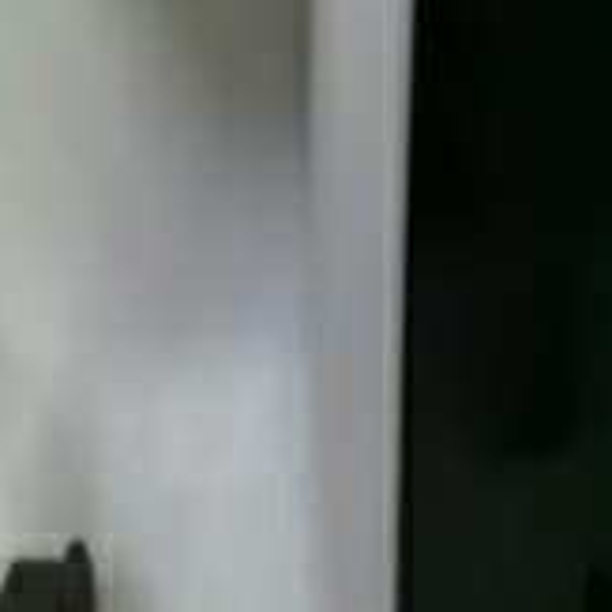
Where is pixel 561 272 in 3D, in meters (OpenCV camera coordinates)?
(0.040, -0.003, 0.094)

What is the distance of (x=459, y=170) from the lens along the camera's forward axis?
79 millimetres

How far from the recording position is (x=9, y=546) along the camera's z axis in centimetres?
7.9

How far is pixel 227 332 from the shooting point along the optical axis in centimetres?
8.9

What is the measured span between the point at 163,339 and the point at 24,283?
0.019 meters

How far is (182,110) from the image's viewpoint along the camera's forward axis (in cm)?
8.1

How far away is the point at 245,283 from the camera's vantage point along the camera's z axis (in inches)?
3.44

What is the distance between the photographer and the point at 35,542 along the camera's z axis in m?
0.080

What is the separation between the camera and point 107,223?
0.273 ft

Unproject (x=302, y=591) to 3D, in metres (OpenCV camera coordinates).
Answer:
(-0.001, 0.026, 0.097)

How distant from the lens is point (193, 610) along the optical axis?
9.8cm

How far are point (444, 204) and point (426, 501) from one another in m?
0.025

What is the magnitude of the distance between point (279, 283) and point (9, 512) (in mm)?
40

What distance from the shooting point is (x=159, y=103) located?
81 millimetres

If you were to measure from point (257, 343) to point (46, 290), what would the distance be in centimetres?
3.0

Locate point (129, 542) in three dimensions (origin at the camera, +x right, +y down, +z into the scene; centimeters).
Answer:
(-2.7, 2.1, 9.2)

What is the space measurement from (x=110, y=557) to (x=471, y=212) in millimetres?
60

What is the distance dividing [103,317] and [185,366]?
12 millimetres
